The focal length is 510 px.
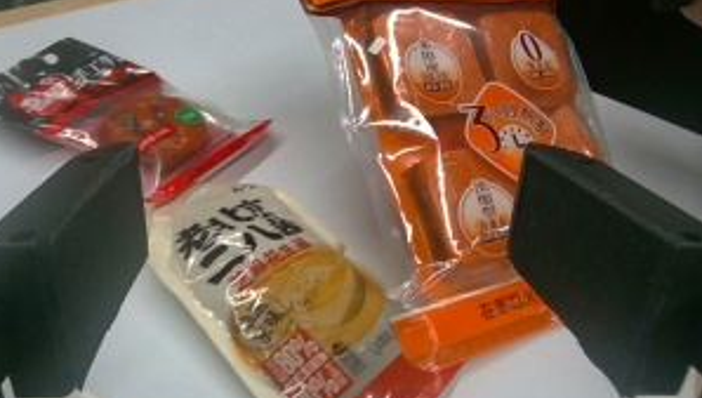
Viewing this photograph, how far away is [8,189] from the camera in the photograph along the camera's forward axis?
0.25 m

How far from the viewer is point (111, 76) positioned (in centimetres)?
32.0

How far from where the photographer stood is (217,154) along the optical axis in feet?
0.98

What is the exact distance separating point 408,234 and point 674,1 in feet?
0.75

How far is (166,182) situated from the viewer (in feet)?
0.88

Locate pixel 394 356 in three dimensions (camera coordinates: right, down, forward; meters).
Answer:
(0.017, 0.065, 0.215)

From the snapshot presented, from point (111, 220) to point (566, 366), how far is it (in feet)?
0.74

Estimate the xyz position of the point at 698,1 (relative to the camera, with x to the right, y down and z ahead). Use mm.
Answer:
(212, -122, 334)

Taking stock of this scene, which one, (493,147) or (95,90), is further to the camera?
(95,90)

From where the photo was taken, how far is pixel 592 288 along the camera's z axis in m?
0.09

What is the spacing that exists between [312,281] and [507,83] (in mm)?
157

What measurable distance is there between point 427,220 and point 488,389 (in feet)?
0.26

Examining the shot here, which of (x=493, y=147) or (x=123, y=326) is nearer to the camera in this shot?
(x=123, y=326)

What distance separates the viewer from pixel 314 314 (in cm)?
21.6

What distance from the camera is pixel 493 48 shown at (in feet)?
0.96

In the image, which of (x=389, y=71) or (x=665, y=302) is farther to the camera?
(x=389, y=71)

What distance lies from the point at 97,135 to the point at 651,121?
454mm

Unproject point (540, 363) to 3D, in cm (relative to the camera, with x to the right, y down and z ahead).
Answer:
(8.6, 7.5, 24.5)

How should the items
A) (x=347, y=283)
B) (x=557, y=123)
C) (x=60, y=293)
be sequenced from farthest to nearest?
1. (x=557, y=123)
2. (x=347, y=283)
3. (x=60, y=293)

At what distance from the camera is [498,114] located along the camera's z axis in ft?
0.93

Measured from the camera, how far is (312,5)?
0.26m

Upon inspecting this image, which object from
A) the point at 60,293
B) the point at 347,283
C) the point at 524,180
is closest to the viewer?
the point at 60,293

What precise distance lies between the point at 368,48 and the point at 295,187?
0.297 ft
